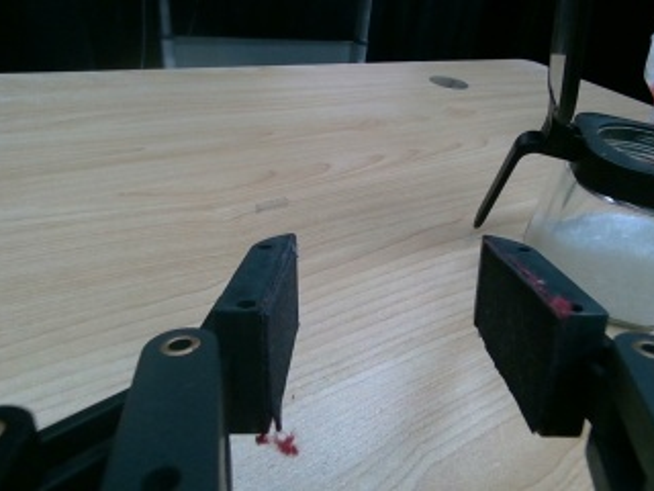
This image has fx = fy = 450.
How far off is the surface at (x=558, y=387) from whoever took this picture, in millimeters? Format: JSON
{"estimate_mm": 71}
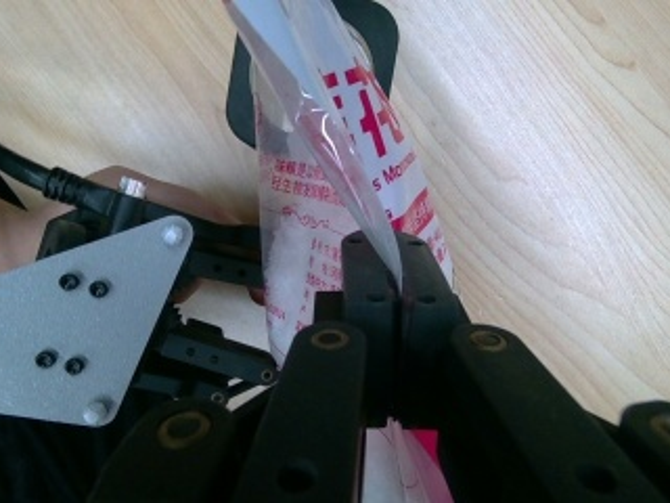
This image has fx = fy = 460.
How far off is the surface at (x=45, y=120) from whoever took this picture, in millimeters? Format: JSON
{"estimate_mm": 296}
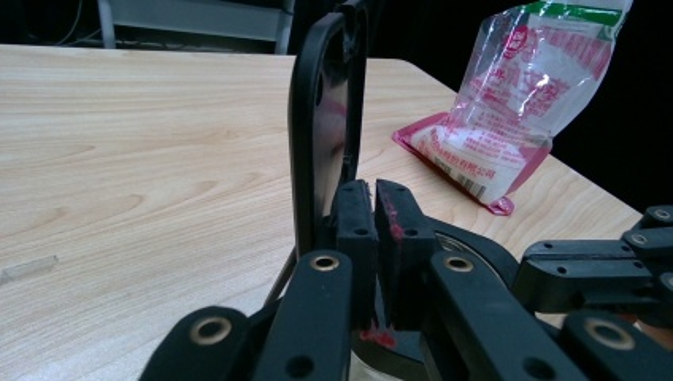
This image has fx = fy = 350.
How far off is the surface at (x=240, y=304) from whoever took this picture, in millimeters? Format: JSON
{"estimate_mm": 192}
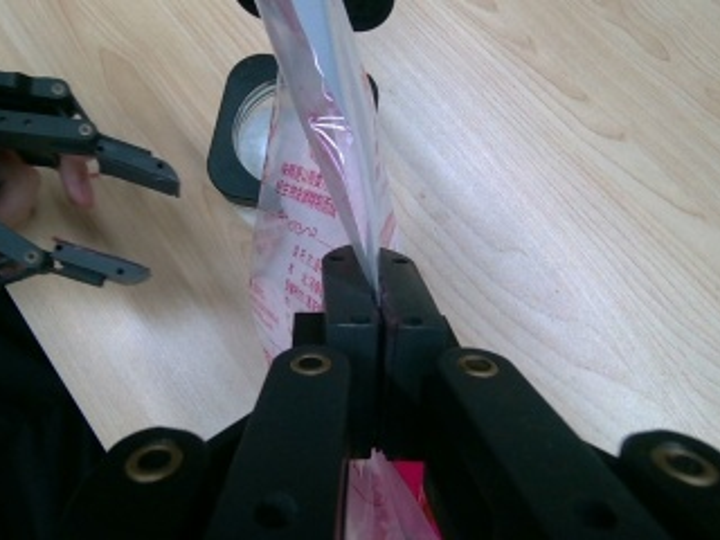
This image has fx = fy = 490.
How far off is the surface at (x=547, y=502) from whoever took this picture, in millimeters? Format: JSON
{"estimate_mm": 50}
